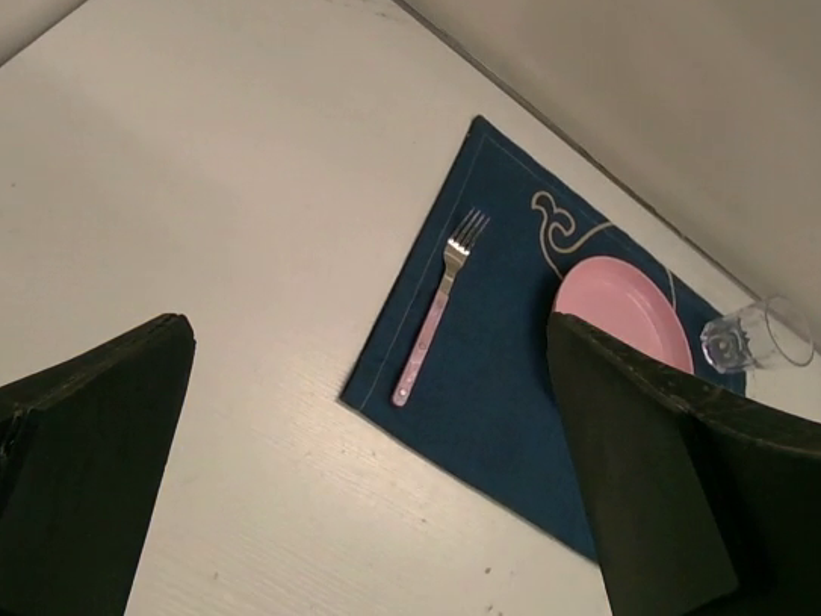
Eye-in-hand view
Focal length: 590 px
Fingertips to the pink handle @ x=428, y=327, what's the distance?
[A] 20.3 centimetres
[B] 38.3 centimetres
B

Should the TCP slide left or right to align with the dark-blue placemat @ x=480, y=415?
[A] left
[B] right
B

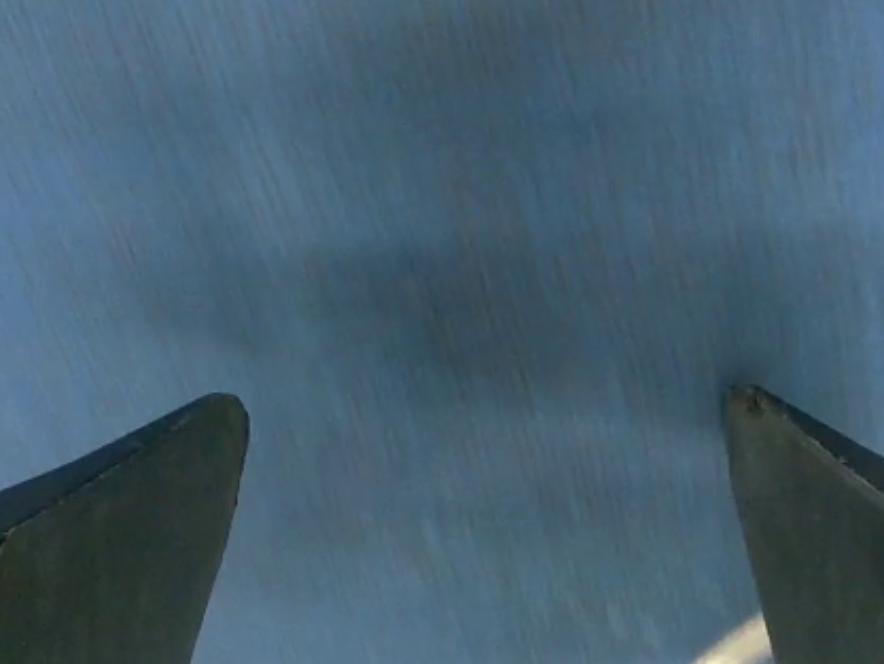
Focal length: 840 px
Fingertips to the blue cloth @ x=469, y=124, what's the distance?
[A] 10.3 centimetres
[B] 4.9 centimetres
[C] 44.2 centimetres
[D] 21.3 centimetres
B

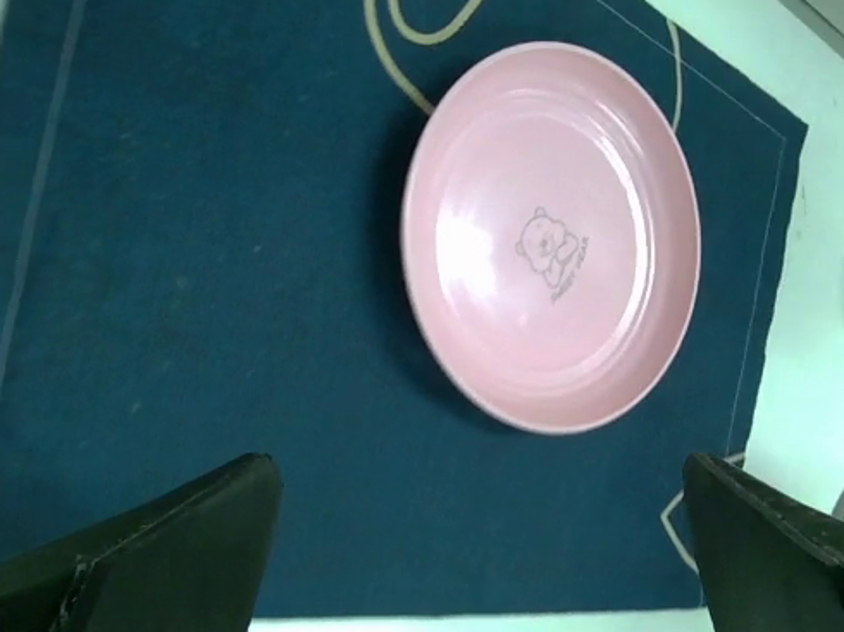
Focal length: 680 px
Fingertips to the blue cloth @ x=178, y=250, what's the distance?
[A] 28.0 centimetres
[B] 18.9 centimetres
B

